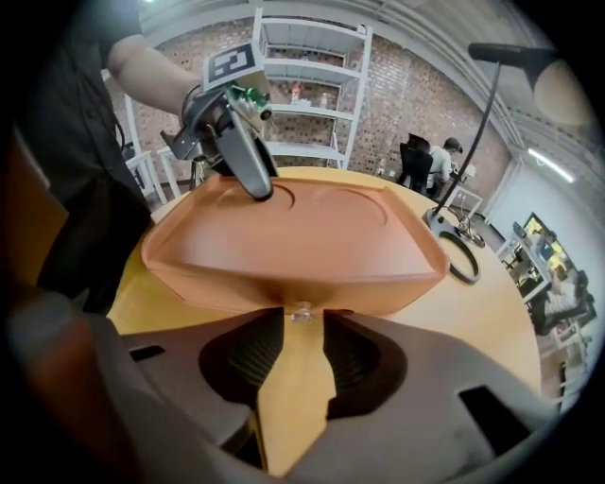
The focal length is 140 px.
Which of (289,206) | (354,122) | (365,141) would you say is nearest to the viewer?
(289,206)

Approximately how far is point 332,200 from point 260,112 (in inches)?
6.44

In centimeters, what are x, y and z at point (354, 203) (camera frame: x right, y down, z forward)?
(5.8, -4.0, 15.5)

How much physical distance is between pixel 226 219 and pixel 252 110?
0.156 metres

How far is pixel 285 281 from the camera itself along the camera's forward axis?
0.267 feet

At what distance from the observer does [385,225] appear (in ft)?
0.439

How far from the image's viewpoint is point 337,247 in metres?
0.109

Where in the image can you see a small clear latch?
(301, 309)

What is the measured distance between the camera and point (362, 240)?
116 mm

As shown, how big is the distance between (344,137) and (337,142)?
0.121 meters

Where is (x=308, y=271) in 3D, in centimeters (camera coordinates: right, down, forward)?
(0.3, 2.1, 9.1)

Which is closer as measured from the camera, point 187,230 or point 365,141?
point 187,230

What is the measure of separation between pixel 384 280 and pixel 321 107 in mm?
2307

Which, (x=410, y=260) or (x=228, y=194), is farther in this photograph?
(x=228, y=194)

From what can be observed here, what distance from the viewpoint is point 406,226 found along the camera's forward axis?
0.136m

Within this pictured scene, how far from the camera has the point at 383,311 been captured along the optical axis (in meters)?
0.132

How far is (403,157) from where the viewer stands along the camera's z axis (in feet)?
4.709

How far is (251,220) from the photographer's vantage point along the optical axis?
120 millimetres
